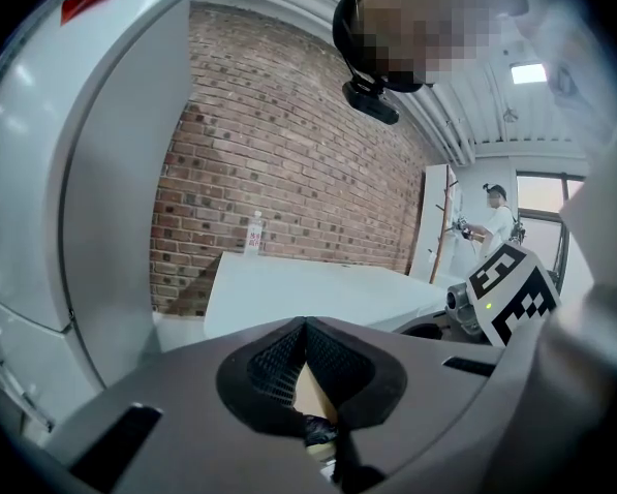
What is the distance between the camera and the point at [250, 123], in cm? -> 64.2 centimetres
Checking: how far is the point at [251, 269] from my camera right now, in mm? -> 567 millimetres
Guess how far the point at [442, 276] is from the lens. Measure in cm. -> 125.7 centimetres
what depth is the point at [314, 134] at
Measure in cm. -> 81.7 centimetres
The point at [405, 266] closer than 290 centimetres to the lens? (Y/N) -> Y
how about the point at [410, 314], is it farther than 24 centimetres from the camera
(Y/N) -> Y
